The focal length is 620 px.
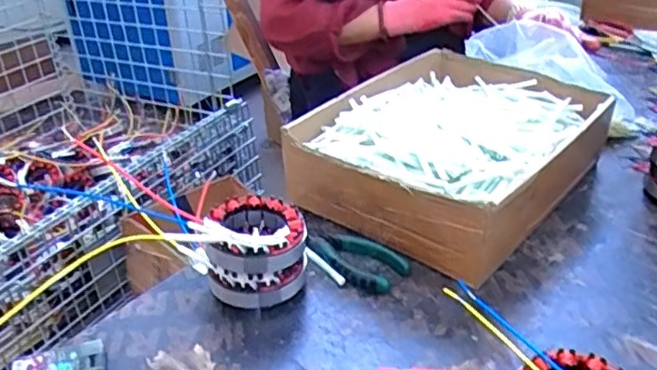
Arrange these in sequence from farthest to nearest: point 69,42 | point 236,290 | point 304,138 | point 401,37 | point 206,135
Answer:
point 69,42
point 206,135
point 401,37
point 304,138
point 236,290

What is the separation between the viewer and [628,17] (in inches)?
43.95

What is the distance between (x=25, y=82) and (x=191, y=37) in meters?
0.581

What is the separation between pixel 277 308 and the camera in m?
0.533

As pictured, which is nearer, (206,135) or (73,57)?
(206,135)

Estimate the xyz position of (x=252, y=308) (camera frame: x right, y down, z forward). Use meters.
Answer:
(-0.065, 0.105, 0.529)

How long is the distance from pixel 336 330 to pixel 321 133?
0.745ft

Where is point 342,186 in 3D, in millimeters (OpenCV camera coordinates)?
(14, 1, 607)

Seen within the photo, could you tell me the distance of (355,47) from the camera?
105.9cm

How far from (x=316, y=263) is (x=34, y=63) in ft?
4.482

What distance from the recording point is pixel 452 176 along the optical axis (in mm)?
565

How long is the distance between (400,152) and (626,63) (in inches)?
24.54

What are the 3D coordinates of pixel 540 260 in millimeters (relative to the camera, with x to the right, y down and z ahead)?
(203, 72, 594)

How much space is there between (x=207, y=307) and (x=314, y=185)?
6.85 inches

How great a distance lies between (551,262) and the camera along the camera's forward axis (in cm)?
58.9

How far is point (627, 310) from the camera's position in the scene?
21.03 inches

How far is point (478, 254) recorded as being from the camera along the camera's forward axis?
54.2 cm

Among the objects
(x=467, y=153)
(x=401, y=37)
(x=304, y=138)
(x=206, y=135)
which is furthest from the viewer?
(x=206, y=135)

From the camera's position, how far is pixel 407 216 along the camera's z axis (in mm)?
565

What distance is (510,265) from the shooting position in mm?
587

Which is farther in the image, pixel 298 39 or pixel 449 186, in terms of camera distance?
pixel 298 39

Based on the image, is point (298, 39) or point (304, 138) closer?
point (304, 138)

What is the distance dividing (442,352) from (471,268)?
0.091m
